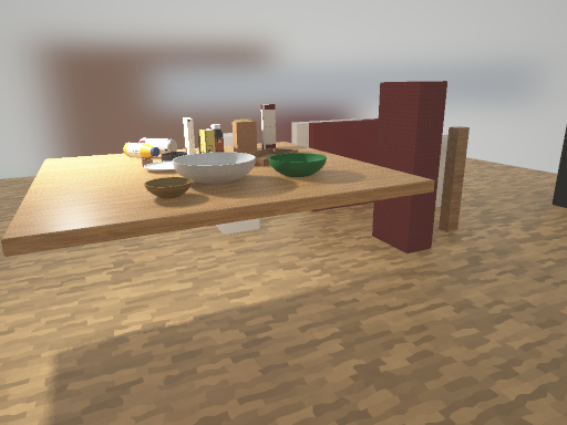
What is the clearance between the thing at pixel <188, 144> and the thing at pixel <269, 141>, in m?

0.24 m

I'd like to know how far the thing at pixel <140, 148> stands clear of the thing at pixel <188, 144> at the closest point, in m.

0.09 m

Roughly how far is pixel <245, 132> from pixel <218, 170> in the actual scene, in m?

0.44 m

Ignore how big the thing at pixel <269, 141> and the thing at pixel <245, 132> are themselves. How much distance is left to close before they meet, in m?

0.04 m

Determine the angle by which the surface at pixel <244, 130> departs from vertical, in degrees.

0 degrees

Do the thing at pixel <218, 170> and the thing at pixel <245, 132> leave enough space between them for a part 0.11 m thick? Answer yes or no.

Yes

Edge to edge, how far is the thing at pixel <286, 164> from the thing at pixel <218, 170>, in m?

0.04 m

